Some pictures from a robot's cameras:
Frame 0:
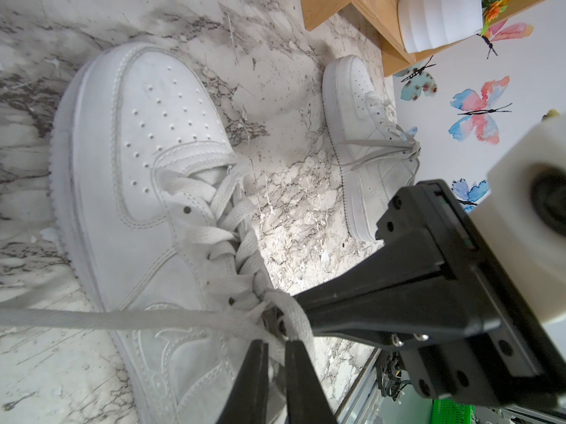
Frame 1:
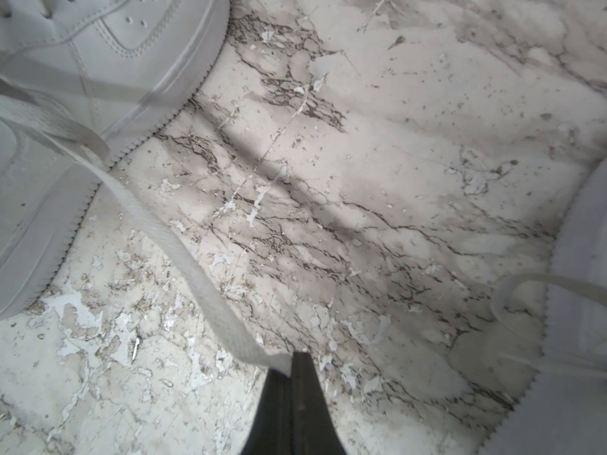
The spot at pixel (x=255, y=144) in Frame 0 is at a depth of 26.0 centimetres.
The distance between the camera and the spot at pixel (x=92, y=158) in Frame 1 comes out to 12.5 centimetres.
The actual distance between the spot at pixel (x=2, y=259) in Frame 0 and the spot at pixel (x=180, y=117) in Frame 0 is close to 11.5 centimetres.
